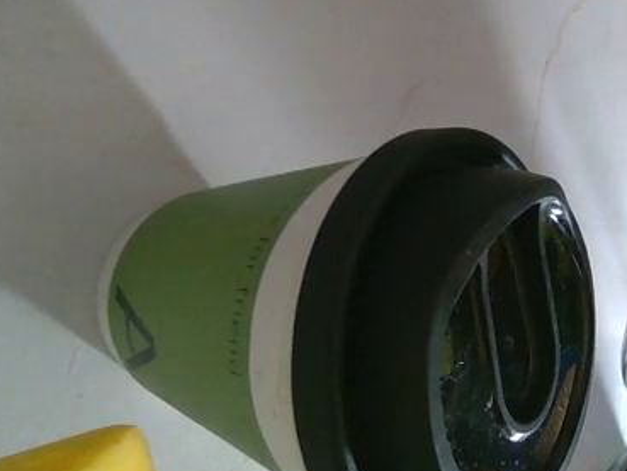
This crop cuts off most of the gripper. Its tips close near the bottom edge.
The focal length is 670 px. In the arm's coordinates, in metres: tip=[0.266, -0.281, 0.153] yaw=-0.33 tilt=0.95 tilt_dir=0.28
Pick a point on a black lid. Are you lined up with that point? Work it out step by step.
Black lid: at (442, 329)
Where the gripper would land if it went straight down: (289, 425)
Error right in the image ~ 0.015 m
Error up in the image ~ 0.016 m
Image right, in the arm's axes = (cos(yaw), sin(yaw)) = (cos(-0.33), sin(-0.33)) = (0.946, -0.324)
Image up, in the arm's axes = (-sin(yaw), cos(yaw)) = (0.324, 0.946)
Move = error right * image right + error up * image up = 0.015 * (0.946, -0.324) + 0.016 * (0.324, 0.946) = (0.019, 0.010) m
Goal = tip + move = (0.266, -0.281) + (0.019, 0.010) = (0.285, -0.271) m
Length of the move = sqrt(0.019**2 + 0.010**2) = 0.021 m
Lined up (within 0.02 m)? 0.021 >= 0.02, so no
